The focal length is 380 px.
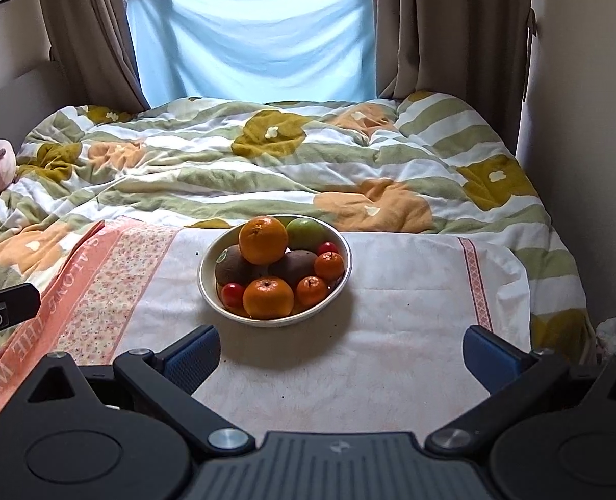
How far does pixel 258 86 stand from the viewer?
5.353 feet

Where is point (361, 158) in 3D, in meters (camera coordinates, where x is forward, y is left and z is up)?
(1.021, -0.147, 0.252)

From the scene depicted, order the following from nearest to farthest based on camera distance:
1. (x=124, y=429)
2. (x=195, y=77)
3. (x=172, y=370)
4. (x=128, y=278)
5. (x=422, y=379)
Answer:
(x=124, y=429)
(x=172, y=370)
(x=422, y=379)
(x=128, y=278)
(x=195, y=77)

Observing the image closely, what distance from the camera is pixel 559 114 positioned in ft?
3.318

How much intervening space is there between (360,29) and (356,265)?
1.324m

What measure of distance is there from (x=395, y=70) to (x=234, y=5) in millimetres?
778

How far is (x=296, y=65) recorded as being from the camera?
1560 millimetres

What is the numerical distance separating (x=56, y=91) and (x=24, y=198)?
2.544ft

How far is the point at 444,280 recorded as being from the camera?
48.3cm

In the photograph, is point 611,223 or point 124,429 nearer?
point 124,429

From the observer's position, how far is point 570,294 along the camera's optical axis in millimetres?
610

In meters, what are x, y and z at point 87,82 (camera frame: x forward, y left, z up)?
(1.493, 1.088, 0.798)

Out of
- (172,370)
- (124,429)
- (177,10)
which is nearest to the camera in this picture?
(124,429)

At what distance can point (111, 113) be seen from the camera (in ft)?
5.036

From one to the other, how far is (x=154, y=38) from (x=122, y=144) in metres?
0.685

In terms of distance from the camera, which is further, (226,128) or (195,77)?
(195,77)

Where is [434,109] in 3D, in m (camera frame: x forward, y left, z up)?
(1.169, -0.420, 0.475)

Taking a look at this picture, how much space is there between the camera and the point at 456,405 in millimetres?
351

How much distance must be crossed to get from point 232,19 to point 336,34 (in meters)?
0.472

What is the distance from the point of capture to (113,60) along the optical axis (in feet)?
4.699

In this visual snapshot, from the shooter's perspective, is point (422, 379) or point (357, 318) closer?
point (422, 379)

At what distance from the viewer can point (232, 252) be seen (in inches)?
19.18

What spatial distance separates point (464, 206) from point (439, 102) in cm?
49.5
